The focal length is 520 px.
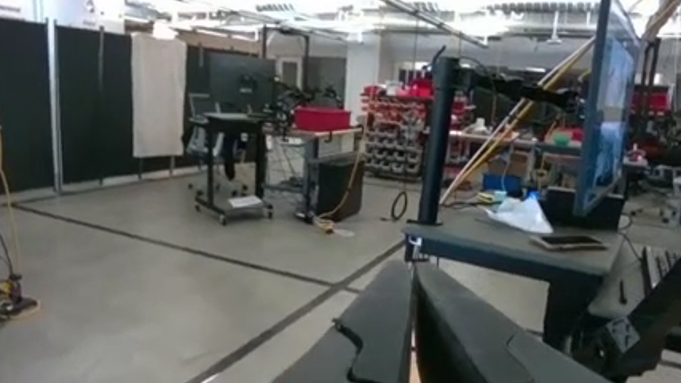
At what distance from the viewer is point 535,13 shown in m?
5.053

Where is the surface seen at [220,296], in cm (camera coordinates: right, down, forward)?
(-70.3, 61.8, 308.3)

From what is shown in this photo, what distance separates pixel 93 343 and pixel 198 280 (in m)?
0.881

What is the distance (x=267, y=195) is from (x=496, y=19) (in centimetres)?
292.7

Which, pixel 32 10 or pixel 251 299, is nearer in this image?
pixel 251 299

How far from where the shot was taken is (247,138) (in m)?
4.975

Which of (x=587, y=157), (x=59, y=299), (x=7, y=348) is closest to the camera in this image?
(x=587, y=157)

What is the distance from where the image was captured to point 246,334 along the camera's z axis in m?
2.658

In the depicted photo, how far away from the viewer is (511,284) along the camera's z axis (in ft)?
11.159

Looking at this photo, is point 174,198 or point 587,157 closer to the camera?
point 587,157

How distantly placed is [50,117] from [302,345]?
3.729 m

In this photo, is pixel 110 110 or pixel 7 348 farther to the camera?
pixel 110 110

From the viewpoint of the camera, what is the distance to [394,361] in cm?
6.3

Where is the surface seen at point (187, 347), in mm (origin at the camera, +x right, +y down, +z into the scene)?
(-733, 748, 2509)

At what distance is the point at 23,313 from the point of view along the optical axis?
274.6cm

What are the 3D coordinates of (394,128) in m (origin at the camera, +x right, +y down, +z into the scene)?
(0.585, -0.674, 5.537)

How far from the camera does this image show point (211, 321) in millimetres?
2780

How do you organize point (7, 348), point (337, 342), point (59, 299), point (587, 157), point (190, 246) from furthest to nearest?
point (190, 246) → point (59, 299) → point (7, 348) → point (587, 157) → point (337, 342)

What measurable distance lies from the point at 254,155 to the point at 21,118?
2059mm

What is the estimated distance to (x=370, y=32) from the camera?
17.821 ft

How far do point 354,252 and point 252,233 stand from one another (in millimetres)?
905

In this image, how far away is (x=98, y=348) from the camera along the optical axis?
2.443 metres

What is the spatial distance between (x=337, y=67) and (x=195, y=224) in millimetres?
2287
